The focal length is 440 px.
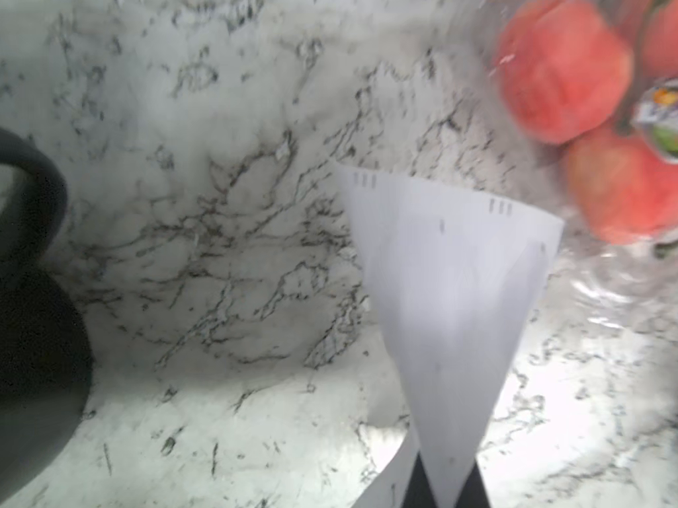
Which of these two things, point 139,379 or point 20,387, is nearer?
point 20,387

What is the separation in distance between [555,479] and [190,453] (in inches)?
5.05

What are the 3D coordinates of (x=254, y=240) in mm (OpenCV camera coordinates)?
(-26, -5, 161)

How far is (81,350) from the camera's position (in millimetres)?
170

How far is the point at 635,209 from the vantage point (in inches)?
4.24

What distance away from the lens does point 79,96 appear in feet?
0.536

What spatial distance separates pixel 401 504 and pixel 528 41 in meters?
0.106

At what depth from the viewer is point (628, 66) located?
10.4 cm

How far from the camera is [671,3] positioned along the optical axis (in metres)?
0.101

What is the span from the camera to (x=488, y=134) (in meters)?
0.146

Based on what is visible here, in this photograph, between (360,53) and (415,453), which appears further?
(360,53)

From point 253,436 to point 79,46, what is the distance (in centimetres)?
13.5

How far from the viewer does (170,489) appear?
0.574ft

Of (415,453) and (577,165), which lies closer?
(415,453)

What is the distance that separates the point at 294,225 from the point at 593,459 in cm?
13.4

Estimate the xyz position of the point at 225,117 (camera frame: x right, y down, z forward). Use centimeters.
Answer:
(-3.6, -4.4, 15.8)

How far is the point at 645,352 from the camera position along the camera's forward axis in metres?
0.147

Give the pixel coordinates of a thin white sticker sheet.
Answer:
(449, 267)
